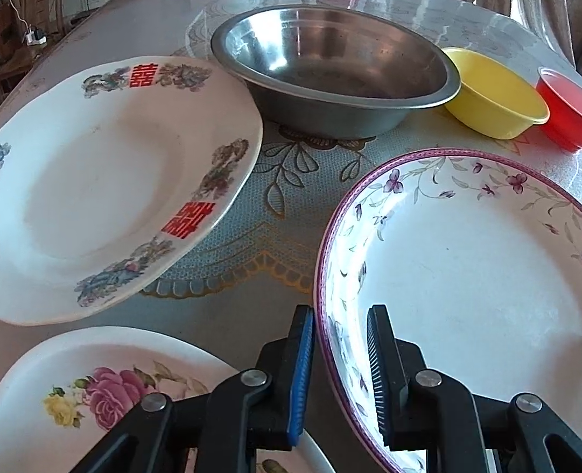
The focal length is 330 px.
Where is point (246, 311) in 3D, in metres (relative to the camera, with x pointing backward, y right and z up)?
(-0.145, -0.020, -0.033)

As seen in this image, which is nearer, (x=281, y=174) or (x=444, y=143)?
(x=281, y=174)

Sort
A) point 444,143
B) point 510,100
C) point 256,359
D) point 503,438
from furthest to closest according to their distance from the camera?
1. point 510,100
2. point 444,143
3. point 256,359
4. point 503,438

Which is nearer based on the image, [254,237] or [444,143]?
[254,237]

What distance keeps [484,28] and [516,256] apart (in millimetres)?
560

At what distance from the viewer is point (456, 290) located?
0.155m

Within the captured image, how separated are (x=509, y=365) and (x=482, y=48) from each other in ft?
1.526

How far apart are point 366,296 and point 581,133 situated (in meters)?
0.284

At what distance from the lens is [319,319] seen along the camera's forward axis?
0.111 meters

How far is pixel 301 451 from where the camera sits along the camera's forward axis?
90 millimetres

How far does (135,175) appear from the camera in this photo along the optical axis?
0.183m

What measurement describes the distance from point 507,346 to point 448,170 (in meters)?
0.108

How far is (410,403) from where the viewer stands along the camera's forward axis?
0.071 m

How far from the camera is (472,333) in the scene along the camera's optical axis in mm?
141

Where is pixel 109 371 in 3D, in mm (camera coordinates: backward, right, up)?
(-111, -75, -54)

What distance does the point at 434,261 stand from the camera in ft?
0.534

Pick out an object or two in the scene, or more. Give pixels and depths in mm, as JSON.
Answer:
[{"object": "steel bowl", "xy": [333, 67], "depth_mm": 242}, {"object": "rose plate", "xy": [128, 395], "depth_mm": 111}]

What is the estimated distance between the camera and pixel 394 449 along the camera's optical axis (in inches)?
2.56
